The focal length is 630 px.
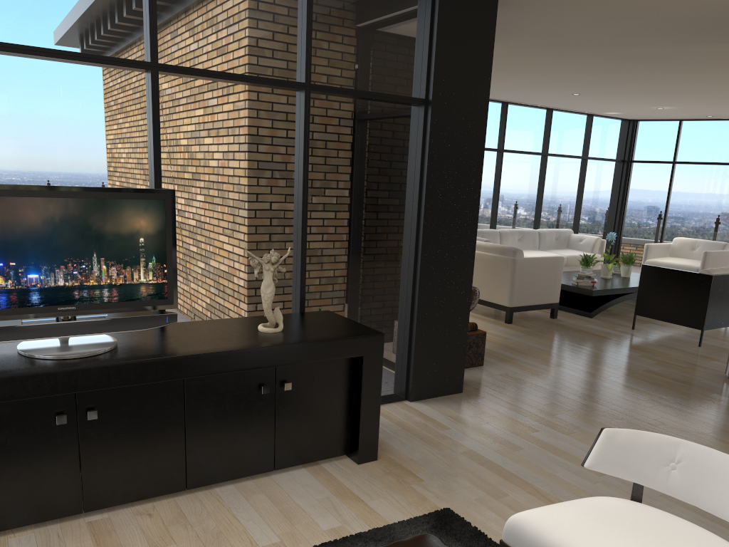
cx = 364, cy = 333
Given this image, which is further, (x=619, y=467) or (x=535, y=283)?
(x=535, y=283)

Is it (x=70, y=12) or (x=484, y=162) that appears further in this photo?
(x=484, y=162)

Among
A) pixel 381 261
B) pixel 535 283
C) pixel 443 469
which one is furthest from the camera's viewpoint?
pixel 535 283

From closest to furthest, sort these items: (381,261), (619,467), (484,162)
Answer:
(619,467)
(381,261)
(484,162)

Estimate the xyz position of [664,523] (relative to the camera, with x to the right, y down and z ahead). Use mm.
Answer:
(1033, 652, 2163)

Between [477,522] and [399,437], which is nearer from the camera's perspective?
[477,522]

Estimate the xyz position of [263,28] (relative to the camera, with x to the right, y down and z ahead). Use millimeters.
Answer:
(-550, -1664, 3430)

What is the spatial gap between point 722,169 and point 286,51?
949cm

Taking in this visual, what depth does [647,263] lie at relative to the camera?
970 cm

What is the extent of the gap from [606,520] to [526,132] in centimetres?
882

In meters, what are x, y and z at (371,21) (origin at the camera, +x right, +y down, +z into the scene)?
(0.04, -1.87, 3.76)

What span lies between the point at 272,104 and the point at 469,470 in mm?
2332

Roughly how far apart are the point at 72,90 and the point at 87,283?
3.23ft

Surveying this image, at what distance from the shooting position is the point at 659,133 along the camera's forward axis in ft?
35.8

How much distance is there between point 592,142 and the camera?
10.8 metres

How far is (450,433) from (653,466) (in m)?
1.74

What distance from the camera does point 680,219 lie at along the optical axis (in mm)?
10943

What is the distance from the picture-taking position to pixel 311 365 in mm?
3267

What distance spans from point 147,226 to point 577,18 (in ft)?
11.7

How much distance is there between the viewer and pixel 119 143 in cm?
318

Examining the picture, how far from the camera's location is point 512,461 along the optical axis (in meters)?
3.62

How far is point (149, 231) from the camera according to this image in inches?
114

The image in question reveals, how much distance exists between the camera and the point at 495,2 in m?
4.08
